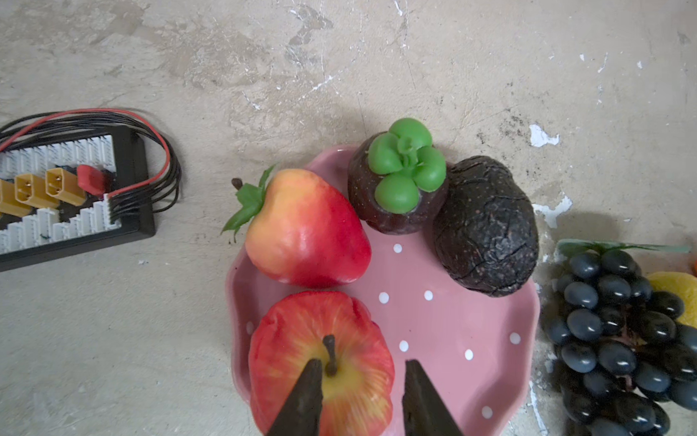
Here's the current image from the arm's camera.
Which has more distance from the camera: the dark bumpy avocado near (486, 226) or the pink dotted fruit bowl near (450, 318)? -> the pink dotted fruit bowl
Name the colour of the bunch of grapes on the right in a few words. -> Black or very dark blue
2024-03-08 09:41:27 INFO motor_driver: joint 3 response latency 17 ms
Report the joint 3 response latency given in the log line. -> 17 ms
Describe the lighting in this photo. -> The lighting is soft and fairly even, with only faint shadows.
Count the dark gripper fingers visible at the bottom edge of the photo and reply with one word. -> Two
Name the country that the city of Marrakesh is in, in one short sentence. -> Marrakesh is in Morocco.
